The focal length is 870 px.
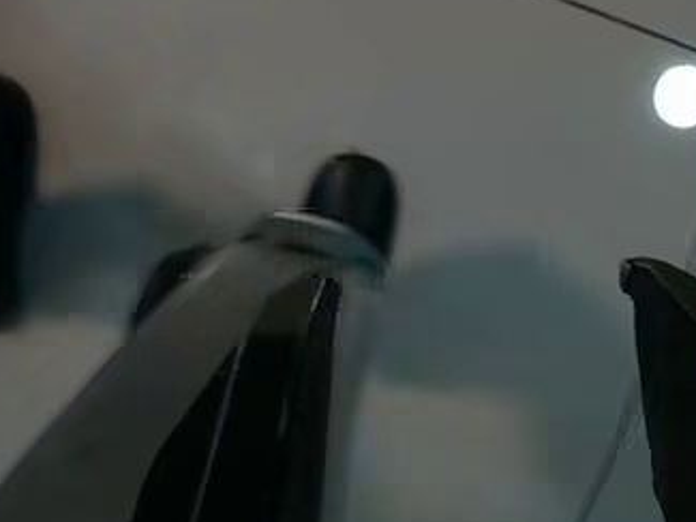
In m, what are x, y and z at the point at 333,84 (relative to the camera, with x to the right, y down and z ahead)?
(-0.010, -0.117, 0.565)

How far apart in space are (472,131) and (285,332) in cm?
48.2

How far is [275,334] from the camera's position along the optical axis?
0.307 ft

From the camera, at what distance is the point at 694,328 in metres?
0.09

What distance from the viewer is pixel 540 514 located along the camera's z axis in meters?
0.59

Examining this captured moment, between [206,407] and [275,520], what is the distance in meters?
0.02

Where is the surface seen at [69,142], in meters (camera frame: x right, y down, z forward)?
(-0.188, -0.082, 0.598)

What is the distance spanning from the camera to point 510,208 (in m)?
0.56

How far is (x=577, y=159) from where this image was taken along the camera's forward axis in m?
0.55

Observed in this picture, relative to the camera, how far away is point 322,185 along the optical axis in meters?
0.57

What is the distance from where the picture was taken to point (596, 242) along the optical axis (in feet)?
1.83

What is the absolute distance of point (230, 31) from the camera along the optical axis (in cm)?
56.9

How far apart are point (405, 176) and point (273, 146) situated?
9.1 centimetres

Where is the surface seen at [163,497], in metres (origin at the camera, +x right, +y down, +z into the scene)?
(-0.015, 0.020, 0.076)

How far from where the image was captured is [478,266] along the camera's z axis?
0.57m

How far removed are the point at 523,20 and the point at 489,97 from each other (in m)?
0.05
